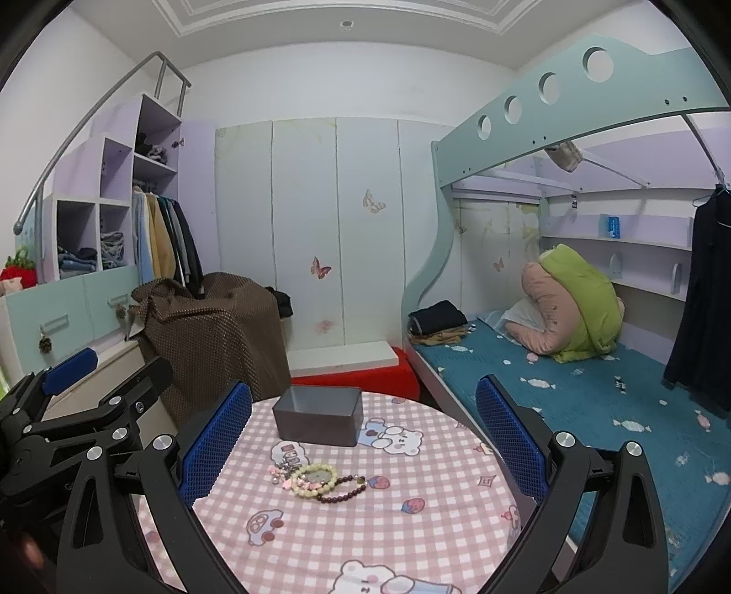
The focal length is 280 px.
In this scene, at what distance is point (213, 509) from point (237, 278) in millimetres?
1243

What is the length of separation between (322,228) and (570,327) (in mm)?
1500

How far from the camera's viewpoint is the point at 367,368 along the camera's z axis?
5.035 ft

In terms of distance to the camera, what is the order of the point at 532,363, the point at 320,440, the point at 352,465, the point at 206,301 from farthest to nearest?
the point at 532,363 > the point at 206,301 > the point at 320,440 > the point at 352,465

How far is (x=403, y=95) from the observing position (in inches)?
60.96

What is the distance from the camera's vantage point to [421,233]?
1743 millimetres

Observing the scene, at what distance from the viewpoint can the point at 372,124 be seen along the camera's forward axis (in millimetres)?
1560

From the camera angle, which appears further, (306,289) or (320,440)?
(306,289)

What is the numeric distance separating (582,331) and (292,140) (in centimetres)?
197.1

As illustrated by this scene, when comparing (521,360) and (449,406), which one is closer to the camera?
(449,406)

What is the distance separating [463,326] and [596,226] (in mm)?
1119

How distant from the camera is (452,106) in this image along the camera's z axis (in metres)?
1.605

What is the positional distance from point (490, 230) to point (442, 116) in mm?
885

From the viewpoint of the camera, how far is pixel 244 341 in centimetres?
96.0

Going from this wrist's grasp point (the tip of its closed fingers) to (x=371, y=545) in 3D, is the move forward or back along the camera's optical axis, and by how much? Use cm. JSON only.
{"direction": "forward", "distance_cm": 11.5}

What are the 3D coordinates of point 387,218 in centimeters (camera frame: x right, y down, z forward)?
(17.2, -53.1, 169.7)

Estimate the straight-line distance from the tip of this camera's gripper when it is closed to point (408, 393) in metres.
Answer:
1.527

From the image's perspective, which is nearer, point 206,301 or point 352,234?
point 206,301

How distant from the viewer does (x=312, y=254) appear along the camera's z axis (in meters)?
1.684

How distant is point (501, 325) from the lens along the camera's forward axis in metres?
1.634

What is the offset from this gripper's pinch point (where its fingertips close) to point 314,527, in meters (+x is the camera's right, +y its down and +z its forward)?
(-0.058, 0.247, 0.146)

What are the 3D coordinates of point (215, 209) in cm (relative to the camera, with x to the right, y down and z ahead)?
(-89.0, -58.8, 152.4)

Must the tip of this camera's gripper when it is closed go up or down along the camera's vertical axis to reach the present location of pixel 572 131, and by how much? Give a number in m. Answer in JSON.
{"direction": "up", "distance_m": 0.558}

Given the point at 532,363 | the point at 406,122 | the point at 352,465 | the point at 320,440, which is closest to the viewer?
the point at 352,465

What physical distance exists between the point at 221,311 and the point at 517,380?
4.087ft

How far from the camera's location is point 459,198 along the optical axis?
5.624ft

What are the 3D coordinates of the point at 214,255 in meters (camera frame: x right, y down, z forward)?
(-0.878, -0.294, 1.533)
